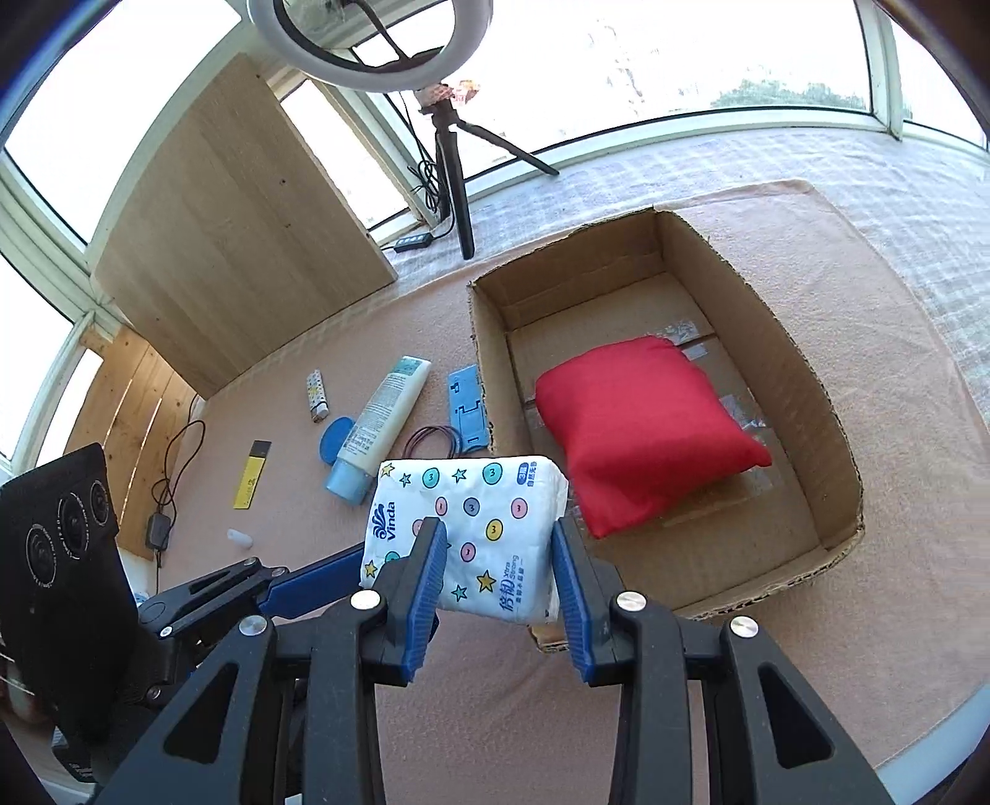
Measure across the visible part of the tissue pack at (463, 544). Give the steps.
True size ≈ 5.2 cm
Edges: (458, 612), (470, 459)
Apparent size = √((470 − 458)² + (612 − 459)²) = 153 px
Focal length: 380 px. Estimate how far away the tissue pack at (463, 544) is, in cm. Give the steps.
Distance from the camera = focal length × true size ÷ apparent size = 380 × 5.2 ÷ 153 = 12.9 cm
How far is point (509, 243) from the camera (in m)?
0.402
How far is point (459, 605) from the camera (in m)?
0.114
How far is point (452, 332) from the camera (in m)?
0.363
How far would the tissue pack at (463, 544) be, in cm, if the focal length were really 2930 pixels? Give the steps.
Distance from the camera = focal length × true size ÷ apparent size = 2930 × 5.2 ÷ 153 = 99.6 cm
